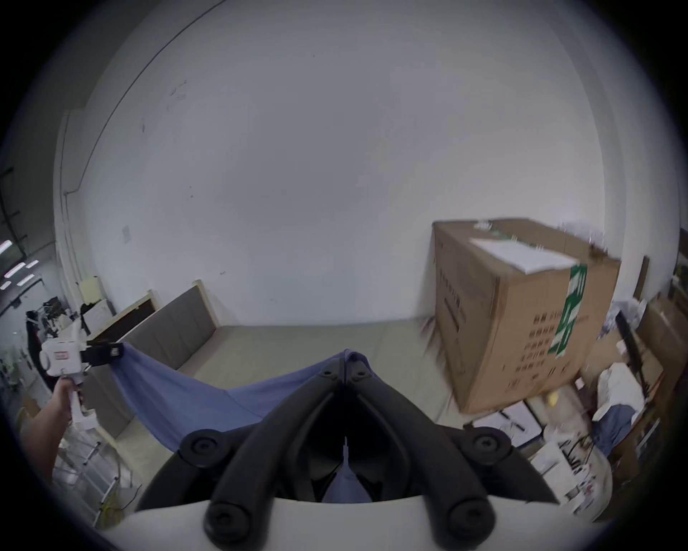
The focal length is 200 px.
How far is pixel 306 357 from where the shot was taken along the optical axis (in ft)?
3.028

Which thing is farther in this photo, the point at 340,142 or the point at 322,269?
the point at 322,269

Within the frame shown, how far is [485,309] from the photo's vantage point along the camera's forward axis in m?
0.401

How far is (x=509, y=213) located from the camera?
769 mm

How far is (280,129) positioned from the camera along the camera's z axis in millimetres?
796

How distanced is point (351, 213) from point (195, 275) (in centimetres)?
118.0

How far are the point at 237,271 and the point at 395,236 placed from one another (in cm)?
94.0

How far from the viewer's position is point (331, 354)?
0.918 m

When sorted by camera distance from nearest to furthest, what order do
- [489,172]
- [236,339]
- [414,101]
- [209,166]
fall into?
[414,101] < [489,172] < [209,166] < [236,339]

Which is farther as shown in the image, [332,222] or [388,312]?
[388,312]

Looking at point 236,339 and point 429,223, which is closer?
point 429,223

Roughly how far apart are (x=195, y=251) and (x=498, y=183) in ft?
5.969

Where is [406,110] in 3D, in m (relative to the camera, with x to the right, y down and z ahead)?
(0.279, -0.732, 0.680)

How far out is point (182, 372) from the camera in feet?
2.853

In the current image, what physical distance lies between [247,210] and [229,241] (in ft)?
0.781

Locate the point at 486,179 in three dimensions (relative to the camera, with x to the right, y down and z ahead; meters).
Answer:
(0.669, -0.449, 0.735)

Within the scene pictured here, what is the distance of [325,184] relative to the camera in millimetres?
883

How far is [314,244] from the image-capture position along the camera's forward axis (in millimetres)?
1007

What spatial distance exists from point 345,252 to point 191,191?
1.055 m

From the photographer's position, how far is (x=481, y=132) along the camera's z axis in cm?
64.4

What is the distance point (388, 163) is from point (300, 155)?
40.9 centimetres

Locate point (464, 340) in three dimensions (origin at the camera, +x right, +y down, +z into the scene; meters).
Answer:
(0.382, 0.204, 0.554)

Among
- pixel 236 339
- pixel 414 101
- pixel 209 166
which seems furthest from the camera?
pixel 236 339
